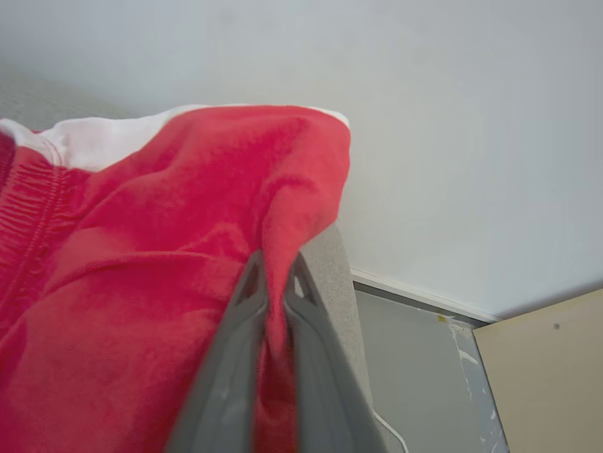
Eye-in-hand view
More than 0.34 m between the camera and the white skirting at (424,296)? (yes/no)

yes

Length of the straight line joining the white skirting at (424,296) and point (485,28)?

0.496 m

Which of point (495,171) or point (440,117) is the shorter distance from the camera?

point (440,117)

